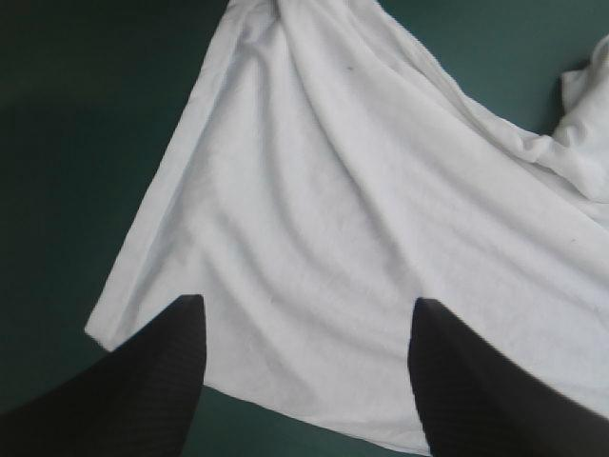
[INFO] delta to the sleeve at x=585, y=124 (gripper frame): right: 22 cm, up: 0 cm and forward: 28 cm
[INFO] fingertip distance (the white T-shirt at x=362, y=219): 24 cm
